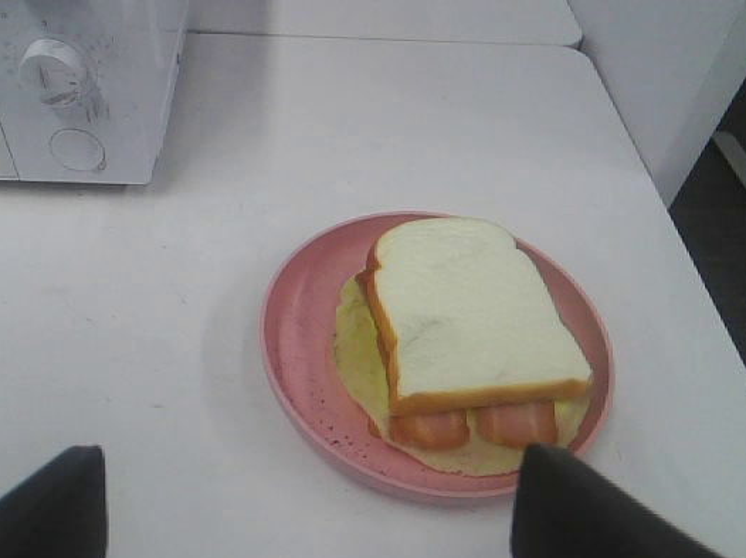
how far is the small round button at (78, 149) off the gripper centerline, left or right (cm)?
15.3 cm left
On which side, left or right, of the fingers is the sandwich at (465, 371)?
right
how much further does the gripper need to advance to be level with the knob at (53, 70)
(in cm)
35.1 cm
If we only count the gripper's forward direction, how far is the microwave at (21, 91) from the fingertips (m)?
0.377 m
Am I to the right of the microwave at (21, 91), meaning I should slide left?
yes
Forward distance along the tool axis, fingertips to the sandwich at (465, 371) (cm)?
23.7 cm
